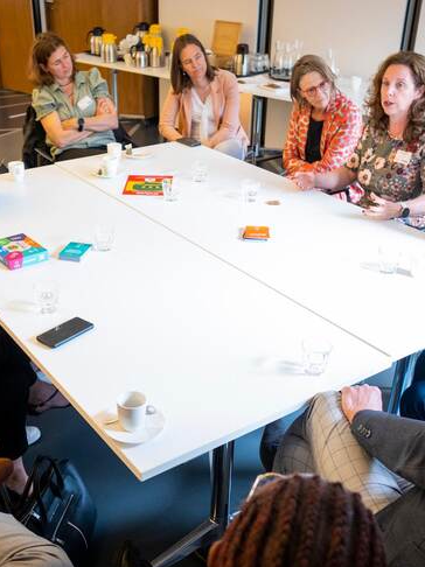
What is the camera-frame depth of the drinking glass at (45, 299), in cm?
192.8
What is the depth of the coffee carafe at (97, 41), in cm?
625.8
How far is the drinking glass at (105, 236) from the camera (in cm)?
235.7
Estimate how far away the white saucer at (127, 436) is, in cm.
142.1
